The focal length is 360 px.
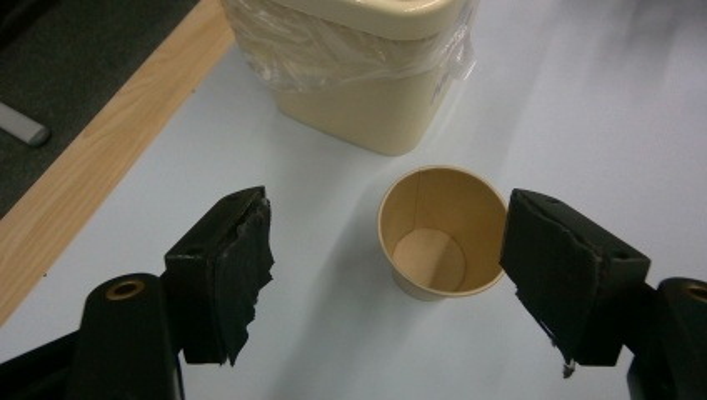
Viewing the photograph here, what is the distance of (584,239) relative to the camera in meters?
0.071

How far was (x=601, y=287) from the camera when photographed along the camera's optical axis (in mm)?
67

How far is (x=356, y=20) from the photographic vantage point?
18.3 centimetres

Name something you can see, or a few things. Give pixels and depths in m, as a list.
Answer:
- plastic liner [334, 45]: 0.206 m

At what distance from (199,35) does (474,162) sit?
343 millimetres

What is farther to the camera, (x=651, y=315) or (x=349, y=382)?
(x=349, y=382)

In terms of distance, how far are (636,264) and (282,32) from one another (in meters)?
0.214

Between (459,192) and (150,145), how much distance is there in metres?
0.278

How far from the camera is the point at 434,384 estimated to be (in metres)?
0.235

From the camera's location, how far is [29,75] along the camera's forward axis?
1323 mm

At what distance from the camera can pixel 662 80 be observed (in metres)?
0.323

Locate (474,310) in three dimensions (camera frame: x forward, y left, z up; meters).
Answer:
(0.252, -0.084, -0.077)

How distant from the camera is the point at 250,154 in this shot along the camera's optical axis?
319 millimetres

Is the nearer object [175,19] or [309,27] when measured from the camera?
[309,27]

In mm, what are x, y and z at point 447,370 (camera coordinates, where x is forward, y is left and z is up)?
(238, -62, -112)

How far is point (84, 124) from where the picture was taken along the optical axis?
121.5 cm

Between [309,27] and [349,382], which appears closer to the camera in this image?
[309,27]

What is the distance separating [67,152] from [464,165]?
387 mm
